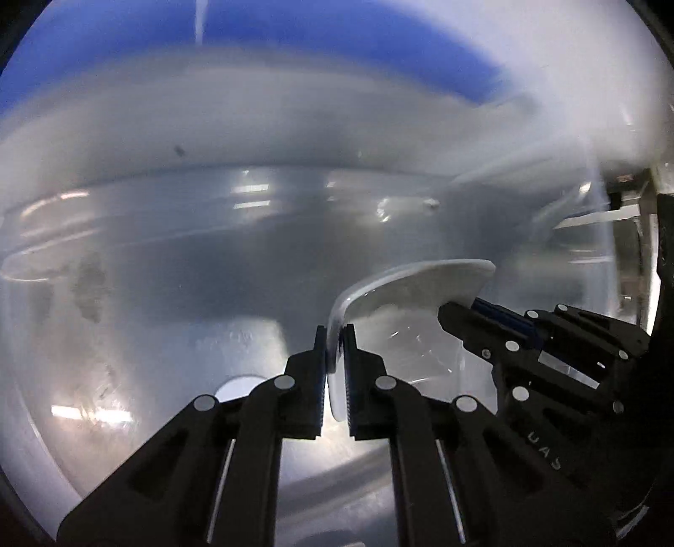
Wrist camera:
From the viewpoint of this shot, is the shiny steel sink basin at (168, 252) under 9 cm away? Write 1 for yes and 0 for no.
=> 0
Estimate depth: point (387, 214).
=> 20.7 cm
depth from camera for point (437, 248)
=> 23.2 cm
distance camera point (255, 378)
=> 15.3 cm
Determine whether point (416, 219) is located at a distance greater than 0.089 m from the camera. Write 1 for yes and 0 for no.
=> 1
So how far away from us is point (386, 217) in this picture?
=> 20.7 cm
